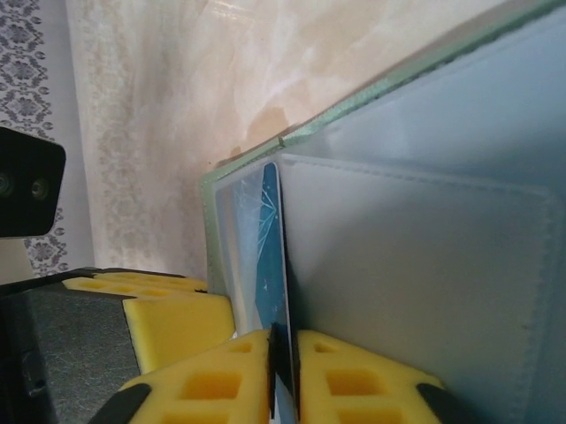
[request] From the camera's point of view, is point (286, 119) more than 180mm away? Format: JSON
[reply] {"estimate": false}
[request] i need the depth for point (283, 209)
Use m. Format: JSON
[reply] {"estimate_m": 0.104}
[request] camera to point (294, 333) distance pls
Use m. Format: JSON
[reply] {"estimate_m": 0.102}
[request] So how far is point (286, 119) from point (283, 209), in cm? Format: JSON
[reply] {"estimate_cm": 2.8}
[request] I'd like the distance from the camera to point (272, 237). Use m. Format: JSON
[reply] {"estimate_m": 0.104}
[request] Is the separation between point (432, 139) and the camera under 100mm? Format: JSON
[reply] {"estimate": true}
